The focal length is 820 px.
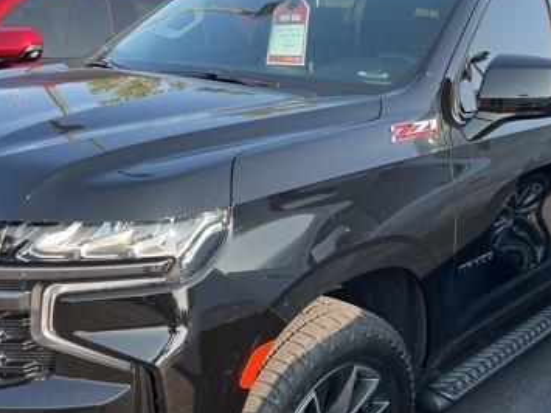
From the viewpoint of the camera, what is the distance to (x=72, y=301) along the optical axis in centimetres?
188

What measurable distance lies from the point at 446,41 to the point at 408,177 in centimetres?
60

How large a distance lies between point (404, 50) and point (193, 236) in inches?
52.7

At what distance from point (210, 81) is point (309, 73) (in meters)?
0.36

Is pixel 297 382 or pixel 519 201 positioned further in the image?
pixel 519 201

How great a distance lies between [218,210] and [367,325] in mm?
697

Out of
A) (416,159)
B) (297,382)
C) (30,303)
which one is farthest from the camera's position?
(416,159)

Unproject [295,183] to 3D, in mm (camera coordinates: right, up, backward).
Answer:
(54, 60, -2207)

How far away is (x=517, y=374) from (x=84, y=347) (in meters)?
2.75

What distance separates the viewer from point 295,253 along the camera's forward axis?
2.16 metres

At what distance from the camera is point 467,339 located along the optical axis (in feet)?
10.4

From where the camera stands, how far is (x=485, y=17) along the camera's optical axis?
3068 mm

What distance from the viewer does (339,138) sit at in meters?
2.40

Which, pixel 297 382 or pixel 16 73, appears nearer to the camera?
pixel 297 382

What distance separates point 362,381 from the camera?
2525mm

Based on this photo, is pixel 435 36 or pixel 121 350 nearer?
pixel 121 350

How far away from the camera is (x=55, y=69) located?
341cm

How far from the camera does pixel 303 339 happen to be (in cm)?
225

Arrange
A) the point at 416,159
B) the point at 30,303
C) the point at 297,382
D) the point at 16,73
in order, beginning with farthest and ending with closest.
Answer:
the point at 16,73 → the point at 416,159 → the point at 297,382 → the point at 30,303

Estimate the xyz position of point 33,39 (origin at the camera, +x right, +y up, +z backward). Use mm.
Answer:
(-1419, 977, -4822)

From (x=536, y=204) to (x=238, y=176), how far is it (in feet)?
5.63

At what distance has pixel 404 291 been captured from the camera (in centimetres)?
276

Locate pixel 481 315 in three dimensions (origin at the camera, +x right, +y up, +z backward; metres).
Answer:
(0.81, -0.43, -3.20)
